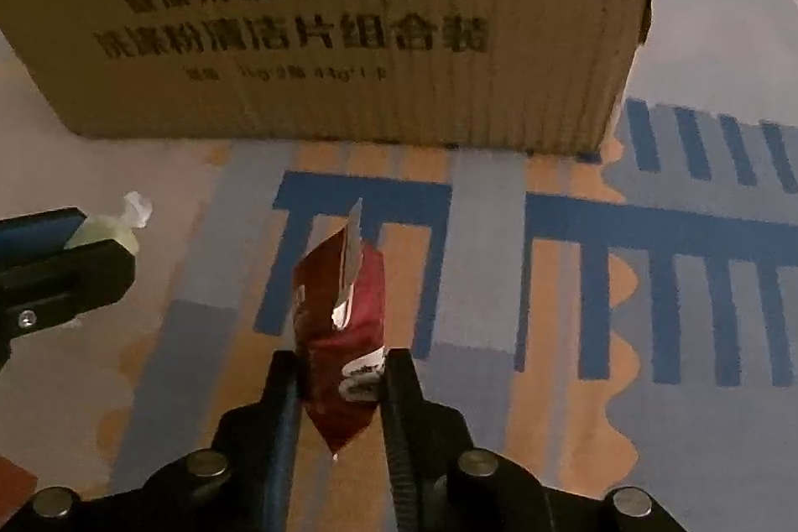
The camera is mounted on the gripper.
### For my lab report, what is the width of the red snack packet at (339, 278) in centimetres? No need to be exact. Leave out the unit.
2

